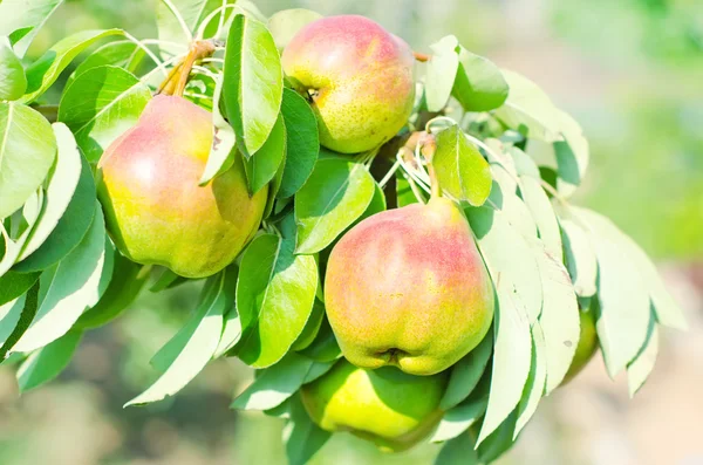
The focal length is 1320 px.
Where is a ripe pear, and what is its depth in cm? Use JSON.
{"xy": [173, 193], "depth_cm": 58.0}
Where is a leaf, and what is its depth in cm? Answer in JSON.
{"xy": [616, 294], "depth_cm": 70.9}
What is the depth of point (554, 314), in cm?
64.1
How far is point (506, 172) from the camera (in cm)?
67.8
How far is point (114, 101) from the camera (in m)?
0.623
